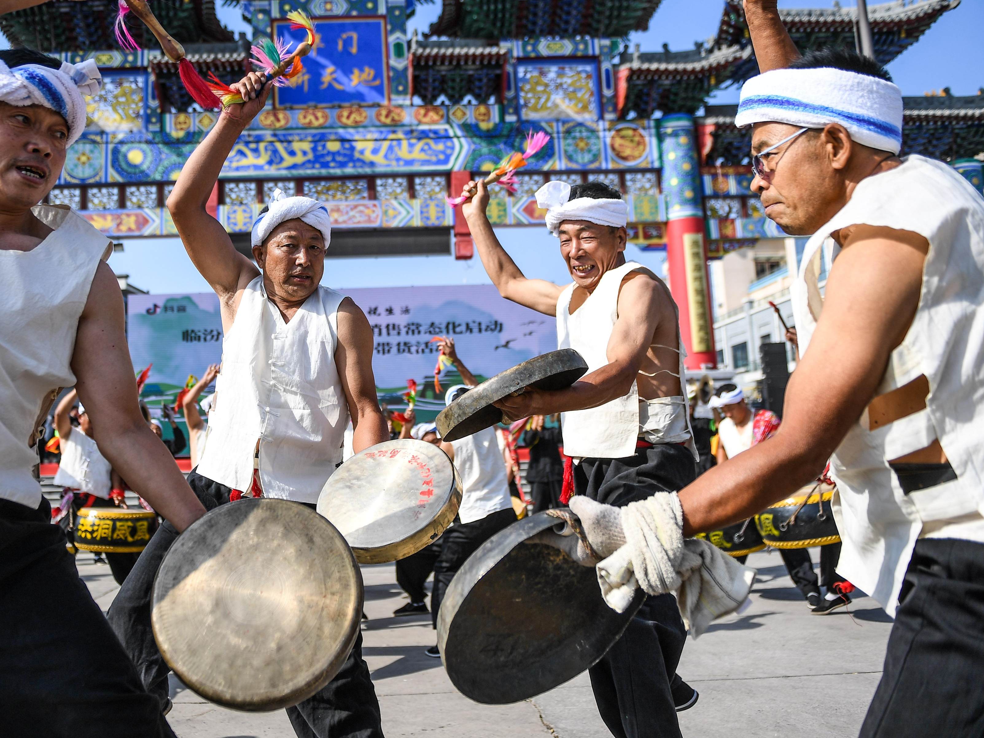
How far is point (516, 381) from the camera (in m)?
1.843
